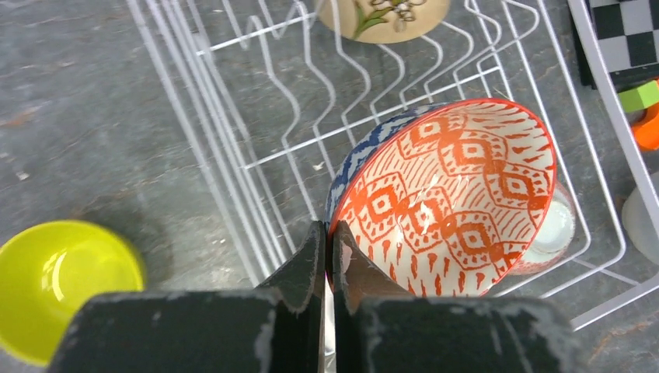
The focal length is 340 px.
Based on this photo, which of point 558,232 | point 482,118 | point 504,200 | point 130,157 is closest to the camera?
point 482,118

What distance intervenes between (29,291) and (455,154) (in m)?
0.35

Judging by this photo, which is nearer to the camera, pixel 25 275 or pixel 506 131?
pixel 506 131

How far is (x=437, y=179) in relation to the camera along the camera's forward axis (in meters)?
0.19

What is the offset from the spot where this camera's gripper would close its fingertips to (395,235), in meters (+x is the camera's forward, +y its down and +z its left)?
(0.041, 0.009, -0.036)

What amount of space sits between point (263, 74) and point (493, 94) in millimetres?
246

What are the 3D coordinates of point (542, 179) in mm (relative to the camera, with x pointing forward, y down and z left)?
(165, -4, -103)

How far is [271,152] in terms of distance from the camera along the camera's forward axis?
1.083 ft

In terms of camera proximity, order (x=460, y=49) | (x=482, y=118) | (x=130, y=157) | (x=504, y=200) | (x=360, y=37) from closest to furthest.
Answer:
(x=482, y=118), (x=504, y=200), (x=360, y=37), (x=130, y=157), (x=460, y=49)

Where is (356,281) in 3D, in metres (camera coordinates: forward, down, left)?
(0.083, 0.023, -0.005)

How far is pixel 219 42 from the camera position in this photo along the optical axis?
32.2 centimetres

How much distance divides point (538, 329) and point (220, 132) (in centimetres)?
32.6

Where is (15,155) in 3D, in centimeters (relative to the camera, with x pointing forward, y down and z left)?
(29.8, -2.9, 28.6)

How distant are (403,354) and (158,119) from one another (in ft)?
1.12

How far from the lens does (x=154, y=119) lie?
0.32 metres

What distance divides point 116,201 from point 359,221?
0.835 ft

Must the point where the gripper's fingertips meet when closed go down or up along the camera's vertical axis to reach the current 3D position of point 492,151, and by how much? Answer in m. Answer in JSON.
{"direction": "up", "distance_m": 0.038}

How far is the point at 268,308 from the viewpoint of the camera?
34 mm

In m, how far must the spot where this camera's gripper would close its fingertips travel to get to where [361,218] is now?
0.03

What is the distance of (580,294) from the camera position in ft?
1.25

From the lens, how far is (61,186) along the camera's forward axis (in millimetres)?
304

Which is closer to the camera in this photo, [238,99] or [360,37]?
[360,37]

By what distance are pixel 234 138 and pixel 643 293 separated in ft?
1.21

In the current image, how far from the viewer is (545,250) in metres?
0.28

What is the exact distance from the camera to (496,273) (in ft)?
0.58

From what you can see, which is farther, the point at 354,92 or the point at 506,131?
the point at 354,92

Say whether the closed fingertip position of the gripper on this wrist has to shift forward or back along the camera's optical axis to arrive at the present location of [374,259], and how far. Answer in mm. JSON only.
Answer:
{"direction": "forward", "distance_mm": 32}
